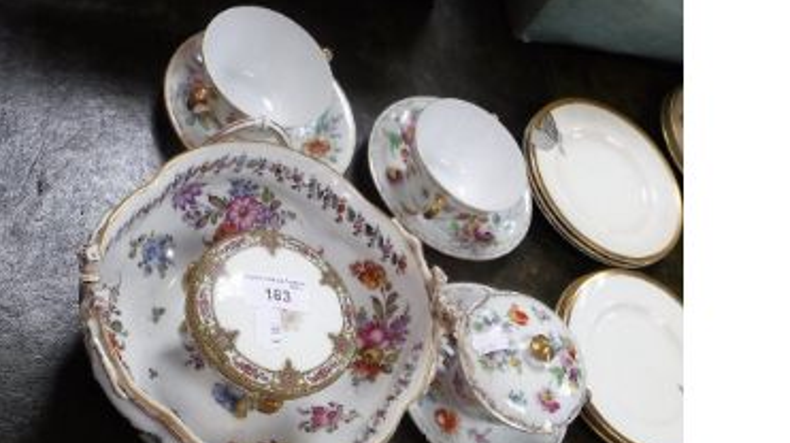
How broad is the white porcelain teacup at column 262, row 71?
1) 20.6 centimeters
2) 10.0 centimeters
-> 2
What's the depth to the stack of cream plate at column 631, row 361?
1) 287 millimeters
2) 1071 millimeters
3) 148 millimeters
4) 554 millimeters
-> 2
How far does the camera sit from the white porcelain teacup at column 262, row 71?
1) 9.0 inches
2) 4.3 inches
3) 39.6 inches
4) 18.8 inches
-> 3
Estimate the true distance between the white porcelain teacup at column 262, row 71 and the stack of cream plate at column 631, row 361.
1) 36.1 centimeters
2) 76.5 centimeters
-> 1
